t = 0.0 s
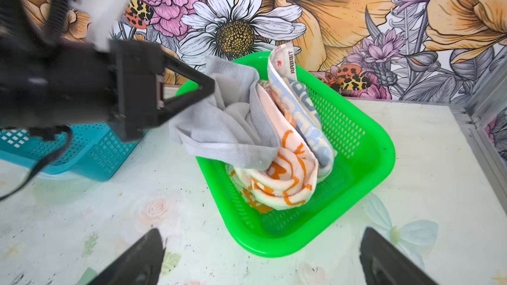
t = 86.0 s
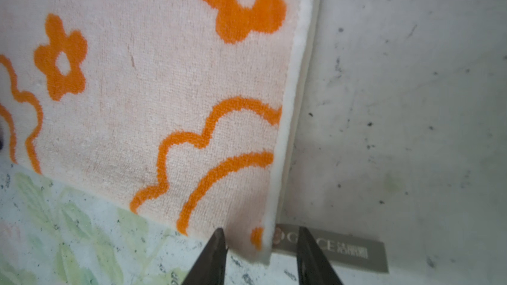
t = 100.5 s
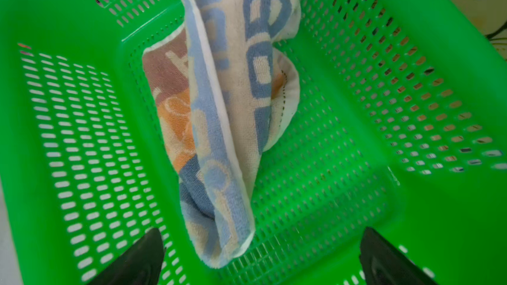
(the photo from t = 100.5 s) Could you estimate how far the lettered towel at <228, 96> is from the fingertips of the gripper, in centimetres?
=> About 9.0 centimeters
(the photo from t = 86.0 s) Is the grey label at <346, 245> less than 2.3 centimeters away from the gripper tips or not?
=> No
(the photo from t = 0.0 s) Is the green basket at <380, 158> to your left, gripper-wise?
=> No
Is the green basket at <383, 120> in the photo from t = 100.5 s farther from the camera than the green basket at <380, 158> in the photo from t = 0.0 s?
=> No
